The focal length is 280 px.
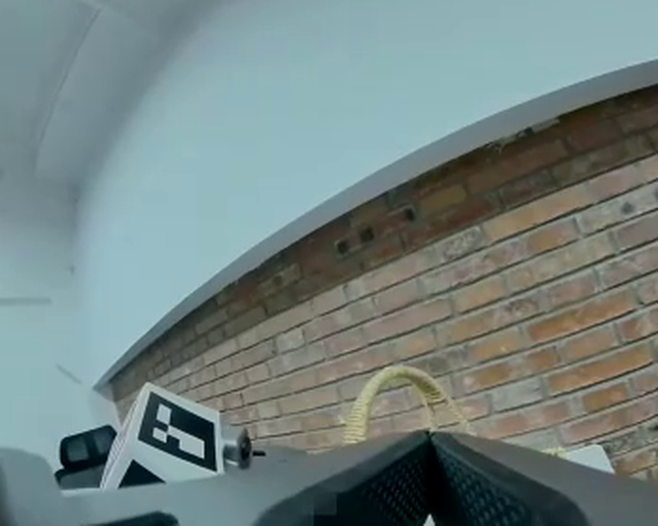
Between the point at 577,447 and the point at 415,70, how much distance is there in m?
0.867

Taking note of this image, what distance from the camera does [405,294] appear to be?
2.086 feet

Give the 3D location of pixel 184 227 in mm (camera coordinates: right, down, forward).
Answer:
(-474, -115, 969)

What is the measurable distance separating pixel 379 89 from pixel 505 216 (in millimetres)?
385

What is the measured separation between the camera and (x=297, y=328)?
2.701ft

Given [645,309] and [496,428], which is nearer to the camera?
[645,309]

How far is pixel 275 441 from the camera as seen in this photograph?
0.863 meters

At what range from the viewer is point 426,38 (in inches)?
20.62

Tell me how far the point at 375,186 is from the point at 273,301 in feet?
1.556

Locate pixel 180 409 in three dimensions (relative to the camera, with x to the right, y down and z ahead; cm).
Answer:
(-11.0, 9.7, 19.2)

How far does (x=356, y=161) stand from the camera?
583mm

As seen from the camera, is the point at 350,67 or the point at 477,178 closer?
the point at 477,178

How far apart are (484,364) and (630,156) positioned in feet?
1.820

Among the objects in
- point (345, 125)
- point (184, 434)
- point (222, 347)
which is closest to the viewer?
point (184, 434)

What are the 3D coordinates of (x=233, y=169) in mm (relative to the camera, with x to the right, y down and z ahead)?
(-273, -258, 832)

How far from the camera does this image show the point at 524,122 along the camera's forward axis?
0.446 meters

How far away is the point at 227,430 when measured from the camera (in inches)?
8.03

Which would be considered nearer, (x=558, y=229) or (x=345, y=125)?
(x=558, y=229)

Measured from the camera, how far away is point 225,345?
1.024m

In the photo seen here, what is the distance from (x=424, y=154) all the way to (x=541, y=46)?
0.319m

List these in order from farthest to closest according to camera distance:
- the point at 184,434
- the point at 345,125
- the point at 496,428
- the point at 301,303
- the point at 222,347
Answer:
the point at 222,347 → the point at 301,303 → the point at 345,125 → the point at 496,428 → the point at 184,434

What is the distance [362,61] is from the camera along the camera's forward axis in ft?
2.014

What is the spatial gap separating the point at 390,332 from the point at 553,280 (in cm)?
38.1
